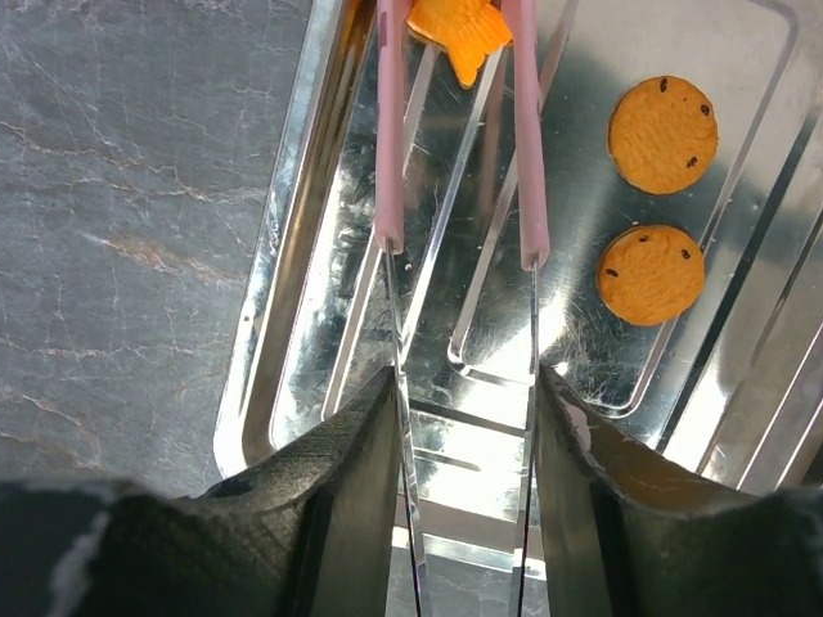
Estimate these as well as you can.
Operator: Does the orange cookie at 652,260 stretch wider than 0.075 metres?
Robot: No
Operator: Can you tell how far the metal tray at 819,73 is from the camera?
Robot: 0.216 metres
